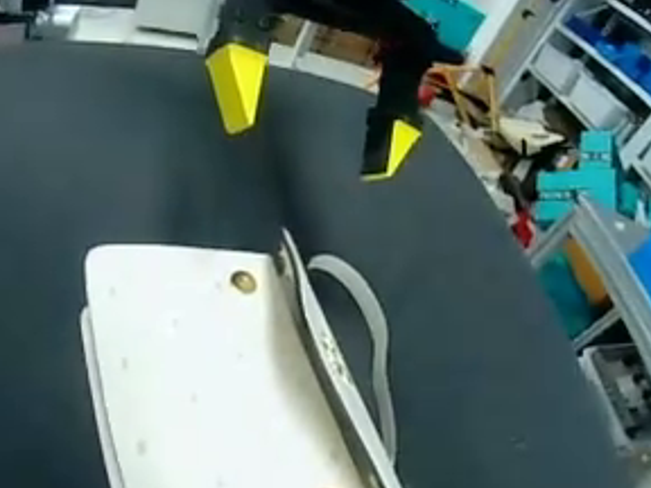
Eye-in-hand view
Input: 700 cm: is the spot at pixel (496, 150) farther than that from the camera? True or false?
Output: False
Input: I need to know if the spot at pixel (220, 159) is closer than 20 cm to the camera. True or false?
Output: False
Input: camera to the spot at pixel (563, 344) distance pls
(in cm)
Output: 50.5
